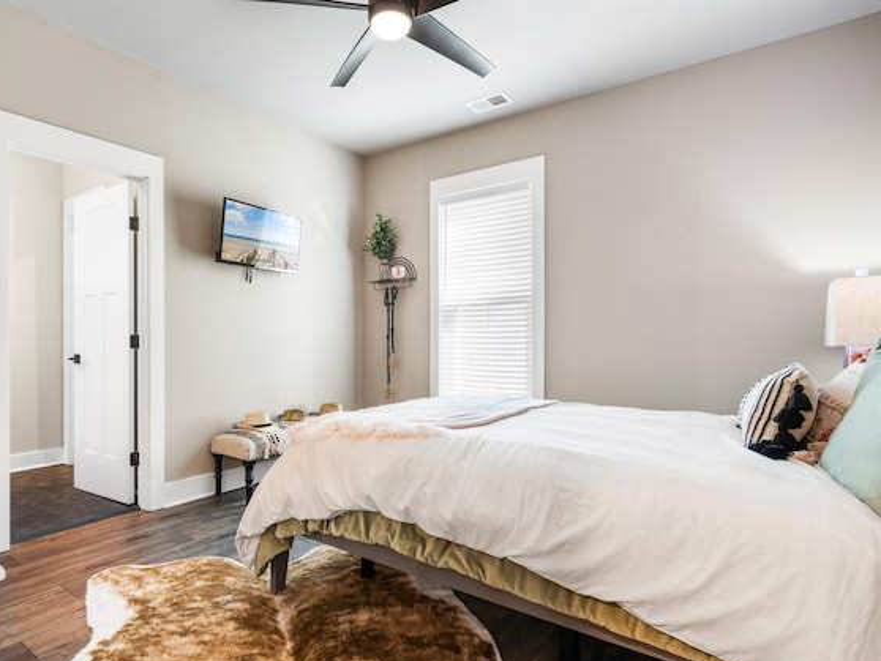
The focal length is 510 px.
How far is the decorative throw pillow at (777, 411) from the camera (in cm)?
162.7
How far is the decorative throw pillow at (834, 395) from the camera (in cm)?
165.9
